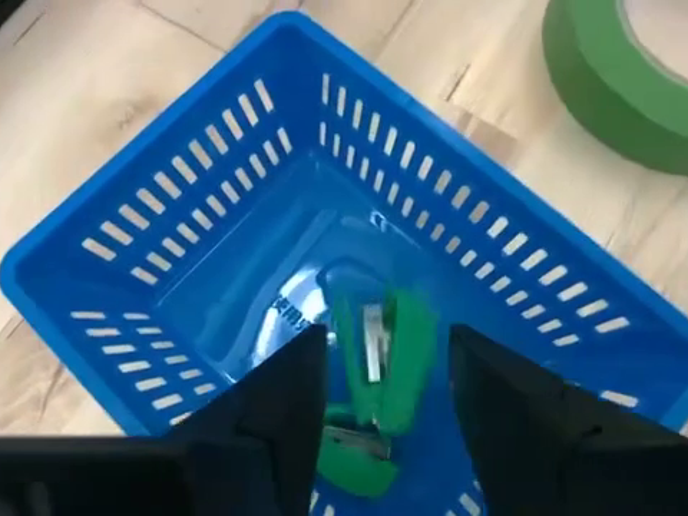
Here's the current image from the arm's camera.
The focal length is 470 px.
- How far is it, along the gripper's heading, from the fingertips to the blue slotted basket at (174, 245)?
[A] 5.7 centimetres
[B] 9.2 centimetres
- [A]
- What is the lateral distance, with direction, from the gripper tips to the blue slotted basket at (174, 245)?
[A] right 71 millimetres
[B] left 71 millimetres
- [B]
